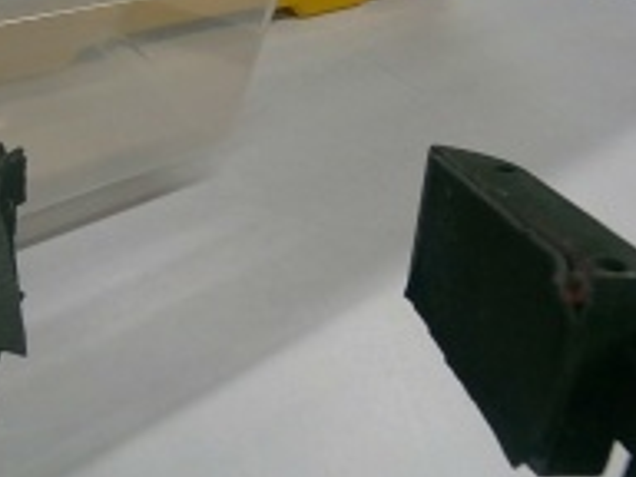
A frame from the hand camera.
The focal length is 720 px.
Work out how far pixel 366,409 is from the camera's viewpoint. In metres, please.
approximately 0.200 m
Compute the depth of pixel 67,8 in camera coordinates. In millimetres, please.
approximately 131 mm
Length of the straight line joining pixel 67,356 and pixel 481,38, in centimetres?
approximately 31.6 cm
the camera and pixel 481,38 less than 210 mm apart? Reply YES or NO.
NO
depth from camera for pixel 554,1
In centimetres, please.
approximately 49.4 cm
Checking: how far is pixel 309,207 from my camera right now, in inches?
approximately 10.2 in
